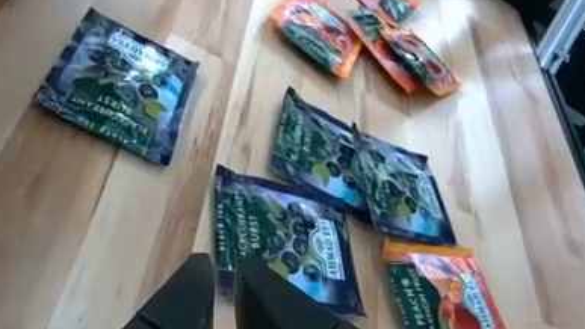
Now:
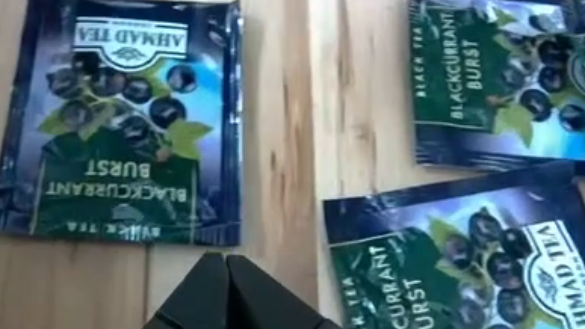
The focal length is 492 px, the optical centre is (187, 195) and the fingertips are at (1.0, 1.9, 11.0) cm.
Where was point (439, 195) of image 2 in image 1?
[277, 188]
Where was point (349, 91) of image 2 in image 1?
[243, 127]
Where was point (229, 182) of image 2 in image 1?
[171, 135]
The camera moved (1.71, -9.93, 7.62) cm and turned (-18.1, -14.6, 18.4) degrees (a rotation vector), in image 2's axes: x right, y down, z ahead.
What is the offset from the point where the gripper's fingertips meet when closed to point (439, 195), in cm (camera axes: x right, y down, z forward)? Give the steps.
In image 1: (277, 188)
Lens distortion: small
With the camera's turn undone = (277, 188) rotated by (18.1, 14.6, -18.4) degrees = (391, -35)
Disparity in y = -35 - 195 = -230 px
Pixels from centre = -35 - 195 = -230 px
Depth = (focal length * move down - pixels from centre * move ahead) / disparity = (492 * (-9.93) - (-230) * 7.62) / (-230) = (-4885.56 - (-1752.6)) / (-230) = -3132.96 / (-230) = 13.6 cm
Right of the camera = (x - centre x) * depth / focal length = (439 - 187) * 13.6 / 492 = 7.0 cm
Down from the camera = (y - centre y) * depth / focal length = (195 - 195) * 13.6 / 492 = 0.0 cm
From the fingertips = (right, down, depth) - fingertips = (7.0, 0.0, 13.6) - (1.0, 1.9, 11.0) = (6.0, -1.9, 2.6) cm
Between the fingers? no
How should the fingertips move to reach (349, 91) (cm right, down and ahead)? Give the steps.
In image 1: (243, 127)
Lens distortion: small
With the camera's turn undone = (243, 127) rotated by (18.1, 14.6, -18.4) degrees = (332, -93)
Disparity in y = -93 - 91 = -184 px
Pixels from centre = -93 - 195 = -288 px
Depth = (focal length * move down - pixels from centre * move ahead) / disparity = (492 * (-9.93) - (-288) * 7.62) / (-184) = (-4885.56 - (-2194.56)) / (-184) = -2691 / (-184) = 14.6 cm
Right of the camera = (x - centre x) * depth / focal length = (349 - 187) * 14.6 / 492 = 4.8 cm
Down from the camera = (y - centre y) * depth / focal length = (91 - 195) * 14.6 / 492 = -3.1 cm
From the fingertips = (right, down, depth) - fingertips = (4.8, -3.1, 14.6) - (1.0, 1.9, 11.0) = (3.8, -5.0, 3.6) cm
Between the fingers? no
